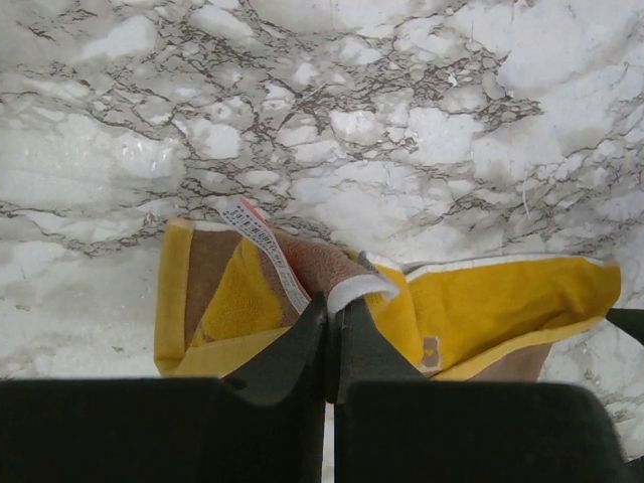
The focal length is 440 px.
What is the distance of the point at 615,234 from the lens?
0.392 meters

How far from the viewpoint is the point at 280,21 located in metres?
0.272

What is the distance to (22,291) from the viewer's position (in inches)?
9.93

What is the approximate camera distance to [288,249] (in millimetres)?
176

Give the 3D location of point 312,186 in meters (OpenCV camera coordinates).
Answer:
(-0.006, -0.037, 0.294)

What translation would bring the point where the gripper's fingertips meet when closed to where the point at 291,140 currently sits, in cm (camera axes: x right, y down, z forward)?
(-2.4, -8.6, 13.6)

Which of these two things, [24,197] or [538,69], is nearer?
[24,197]

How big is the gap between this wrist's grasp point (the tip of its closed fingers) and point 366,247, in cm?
16.7

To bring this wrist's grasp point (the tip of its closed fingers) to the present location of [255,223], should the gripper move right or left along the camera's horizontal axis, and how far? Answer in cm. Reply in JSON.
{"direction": "left", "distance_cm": 3.4}

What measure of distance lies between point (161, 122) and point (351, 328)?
205 millimetres

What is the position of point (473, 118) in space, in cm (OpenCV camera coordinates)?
(11.6, -9.4, 32.5)

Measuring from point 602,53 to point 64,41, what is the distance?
1.300 ft

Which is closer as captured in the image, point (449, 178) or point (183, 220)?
point (183, 220)

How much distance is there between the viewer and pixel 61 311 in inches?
10.23

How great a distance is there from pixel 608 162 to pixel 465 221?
0.163m

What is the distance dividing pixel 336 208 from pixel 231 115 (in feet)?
0.295

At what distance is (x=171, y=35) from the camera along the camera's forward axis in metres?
0.255

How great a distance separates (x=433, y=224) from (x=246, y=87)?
164mm

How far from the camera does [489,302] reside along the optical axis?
341 mm

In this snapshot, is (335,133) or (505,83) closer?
(335,133)

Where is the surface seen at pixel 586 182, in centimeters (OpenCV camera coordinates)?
(23.6, -5.3, 37.0)

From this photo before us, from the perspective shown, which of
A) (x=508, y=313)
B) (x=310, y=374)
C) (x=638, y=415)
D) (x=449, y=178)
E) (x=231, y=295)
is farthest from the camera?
(x=638, y=415)

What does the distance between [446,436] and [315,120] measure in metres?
0.274

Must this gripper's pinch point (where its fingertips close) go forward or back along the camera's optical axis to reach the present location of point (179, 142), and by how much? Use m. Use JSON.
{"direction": "forward", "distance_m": 0.116}

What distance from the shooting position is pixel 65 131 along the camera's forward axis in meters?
0.247

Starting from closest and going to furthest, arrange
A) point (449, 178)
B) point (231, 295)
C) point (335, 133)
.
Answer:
point (231, 295)
point (335, 133)
point (449, 178)

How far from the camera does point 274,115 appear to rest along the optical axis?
27.9 cm
